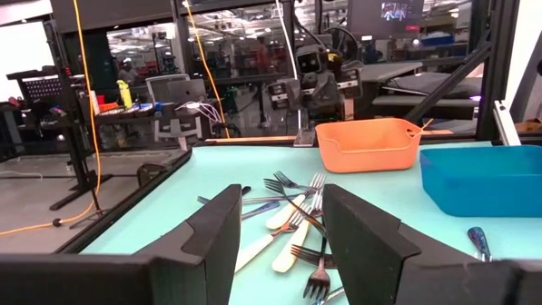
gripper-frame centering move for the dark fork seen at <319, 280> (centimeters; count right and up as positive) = (6.2, -19.8)
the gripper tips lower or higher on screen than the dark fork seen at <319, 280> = higher
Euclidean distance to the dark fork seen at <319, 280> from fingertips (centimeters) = 26.0
